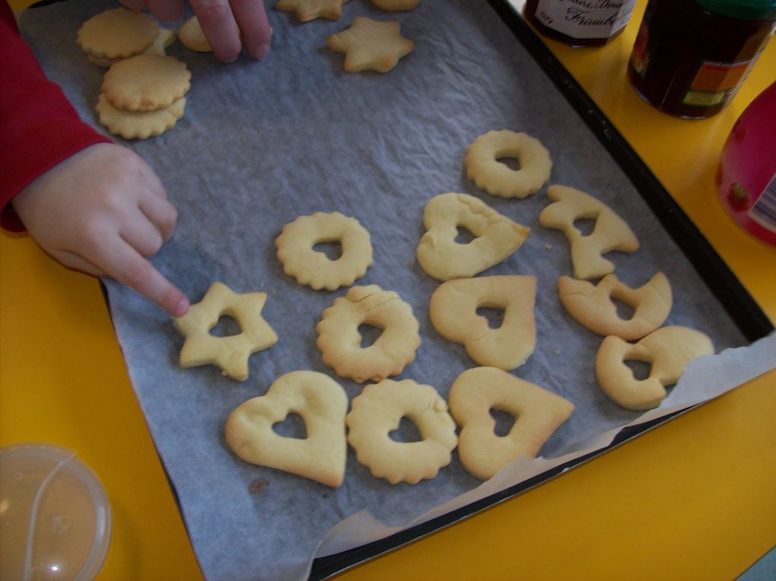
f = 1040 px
Quick check: the plain round cookie located at x=387, y=420 wider than 8 centimeters? (Y/N) Answer: N
Can I get the width of the golden baked cookie located at x=294, y=450? Give it in cm. Tell me briefly. Answer: Maybe 5.5 centimeters.
Give your best guess for how wide the heart-shaped cookie located at x=511, y=401 is. Give it in cm. Tell me briefly. Answer: Approximately 5.4 centimeters.
How far away does the heart-shaped cookie located at x=511, y=401 sit from the point where this was shot? Give it in cm. Tell me briefly. Answer: I'd estimate 49.2 centimeters.
